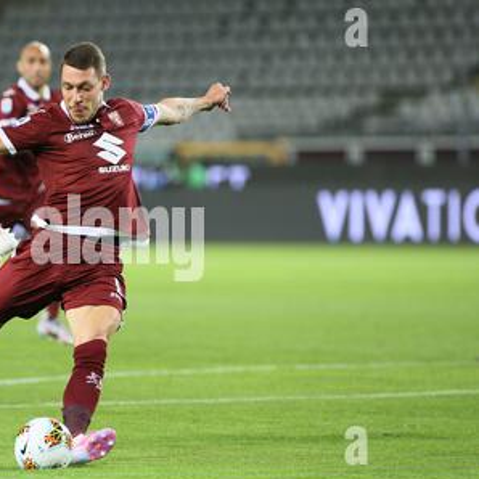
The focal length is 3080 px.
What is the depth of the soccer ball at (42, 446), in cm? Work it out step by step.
Endpoints: (13, 442), (71, 442)
True span ≈ 26.6 cm
Apparent span = 71 - 13 = 58 px
Distance from the camera = focal length · true span / apparent span = 3080 · 26.6 / 58 = 1412.6 cm
